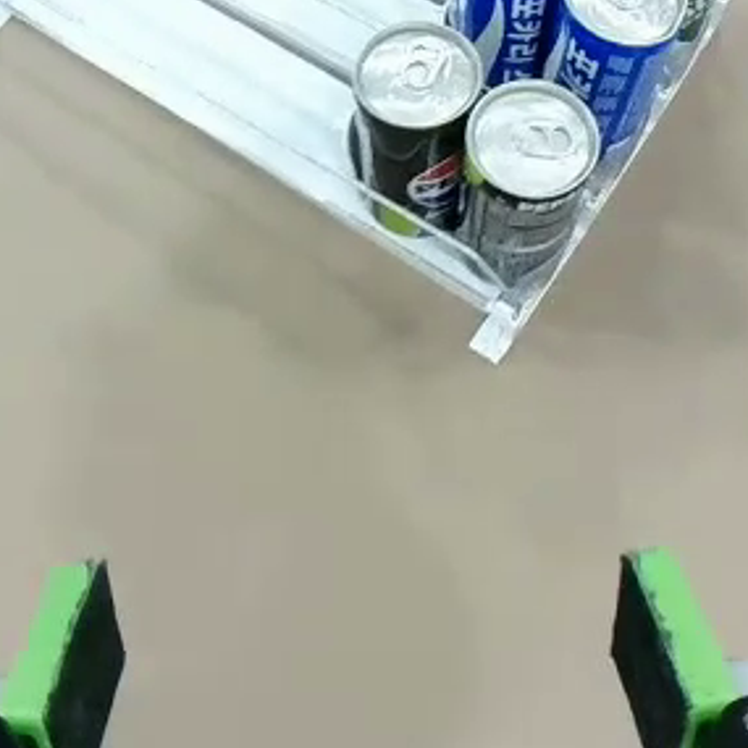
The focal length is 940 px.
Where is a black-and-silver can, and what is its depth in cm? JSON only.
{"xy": [531, 140], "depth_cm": 36.0}
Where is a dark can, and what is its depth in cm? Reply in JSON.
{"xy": [421, 69], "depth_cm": 37.5}
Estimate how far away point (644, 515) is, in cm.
43.3
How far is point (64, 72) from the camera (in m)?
0.526
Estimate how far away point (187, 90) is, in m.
0.512
